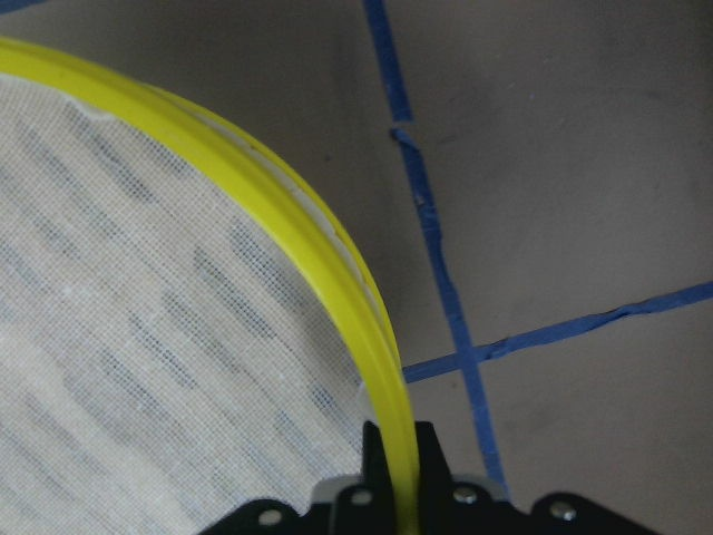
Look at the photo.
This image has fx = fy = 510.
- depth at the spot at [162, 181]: 13 cm.
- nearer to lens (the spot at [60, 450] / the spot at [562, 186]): The spot at [60, 450].
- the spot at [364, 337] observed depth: 11 cm.
